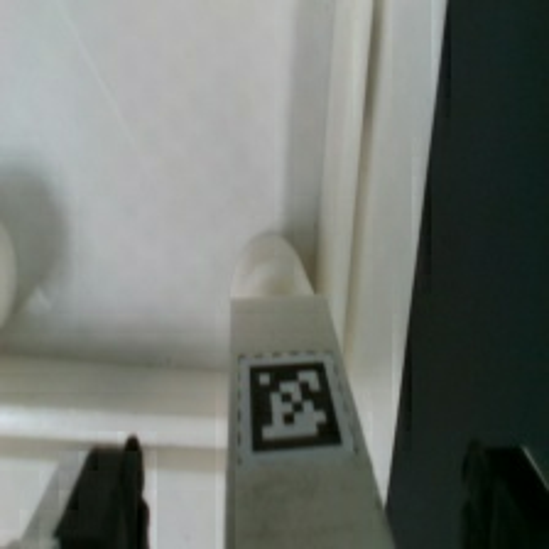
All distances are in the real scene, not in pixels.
straight-line distance point x=408, y=123 to point x=435, y=349	0.07 m
point x=25, y=386 range from camera	0.14 m
distance between point x=153, y=37 and point x=319, y=273	0.08 m
estimated depth of point x=319, y=273	0.16 m
